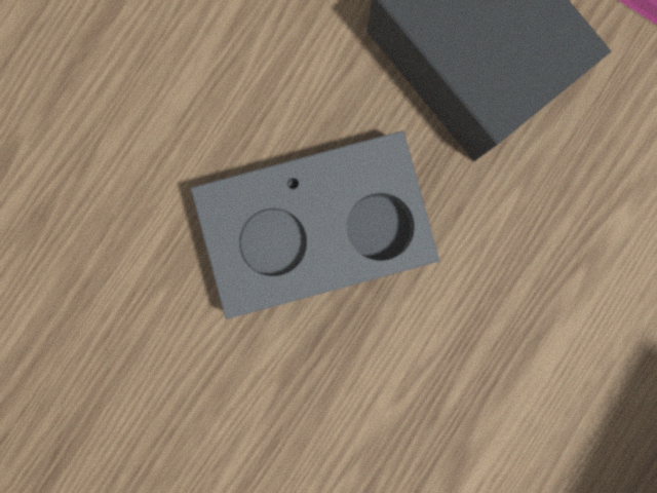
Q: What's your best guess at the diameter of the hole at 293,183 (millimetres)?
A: 4
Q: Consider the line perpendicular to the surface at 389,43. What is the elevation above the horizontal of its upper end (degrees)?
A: 0
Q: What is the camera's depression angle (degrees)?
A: 88
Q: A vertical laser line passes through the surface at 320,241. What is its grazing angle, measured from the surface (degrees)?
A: 90
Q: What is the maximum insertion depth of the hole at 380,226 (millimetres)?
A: 14
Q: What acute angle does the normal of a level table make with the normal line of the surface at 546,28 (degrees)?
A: 0
